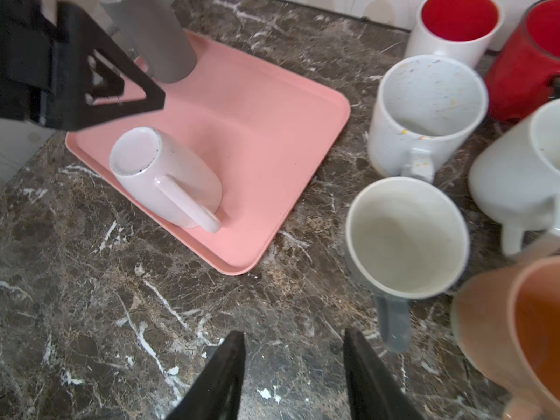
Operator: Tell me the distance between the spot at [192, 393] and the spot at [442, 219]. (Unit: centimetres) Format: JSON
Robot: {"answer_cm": 18.3}
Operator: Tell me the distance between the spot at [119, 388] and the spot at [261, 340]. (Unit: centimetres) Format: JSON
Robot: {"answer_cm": 16.0}
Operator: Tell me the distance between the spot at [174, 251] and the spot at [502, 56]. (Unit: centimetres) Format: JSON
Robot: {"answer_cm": 43.0}
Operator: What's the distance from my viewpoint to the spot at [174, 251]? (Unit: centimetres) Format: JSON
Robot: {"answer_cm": 30.4}
